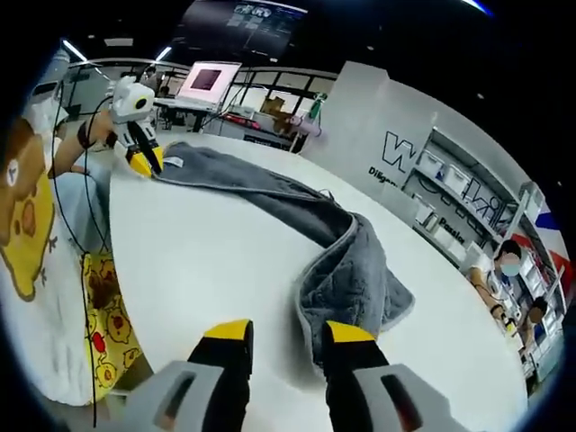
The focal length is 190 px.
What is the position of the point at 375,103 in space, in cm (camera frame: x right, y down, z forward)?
(131.0, -195.0, 217.4)

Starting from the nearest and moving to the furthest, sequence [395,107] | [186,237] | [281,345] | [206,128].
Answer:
1. [281,345]
2. [186,237]
3. [395,107]
4. [206,128]

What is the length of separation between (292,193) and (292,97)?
4367 millimetres

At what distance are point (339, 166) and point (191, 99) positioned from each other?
2516 millimetres

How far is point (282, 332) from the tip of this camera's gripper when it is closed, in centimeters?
4.5

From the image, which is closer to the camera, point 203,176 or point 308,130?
point 203,176

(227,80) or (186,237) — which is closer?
(186,237)

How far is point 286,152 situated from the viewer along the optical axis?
1.22m

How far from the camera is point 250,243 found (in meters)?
0.24

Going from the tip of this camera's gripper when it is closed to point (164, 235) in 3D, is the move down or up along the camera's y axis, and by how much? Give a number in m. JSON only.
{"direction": "up", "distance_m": 0.052}

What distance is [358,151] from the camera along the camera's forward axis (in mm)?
2556

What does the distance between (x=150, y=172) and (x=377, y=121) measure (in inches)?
117.85

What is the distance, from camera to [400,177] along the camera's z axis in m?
2.30

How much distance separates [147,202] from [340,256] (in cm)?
27.3

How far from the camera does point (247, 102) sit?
4.28 m

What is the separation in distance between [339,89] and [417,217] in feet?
7.56

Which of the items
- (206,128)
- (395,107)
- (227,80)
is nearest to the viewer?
(227,80)

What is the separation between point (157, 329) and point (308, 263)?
20.2cm

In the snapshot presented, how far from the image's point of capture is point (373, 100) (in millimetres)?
2171

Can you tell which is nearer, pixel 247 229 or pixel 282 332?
pixel 282 332

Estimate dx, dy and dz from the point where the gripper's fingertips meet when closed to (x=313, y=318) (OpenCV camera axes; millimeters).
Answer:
(9, 16, 18)

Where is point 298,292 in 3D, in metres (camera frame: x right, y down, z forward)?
(0.009, 0.062, 0.190)

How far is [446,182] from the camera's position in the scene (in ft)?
4.69

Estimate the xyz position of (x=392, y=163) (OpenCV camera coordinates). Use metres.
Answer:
(1.493, -0.995, 2.319)

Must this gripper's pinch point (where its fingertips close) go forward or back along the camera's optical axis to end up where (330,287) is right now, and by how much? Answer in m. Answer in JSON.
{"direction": "forward", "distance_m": 0.045}

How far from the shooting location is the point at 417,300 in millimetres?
296

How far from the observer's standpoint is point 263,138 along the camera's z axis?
2411 mm
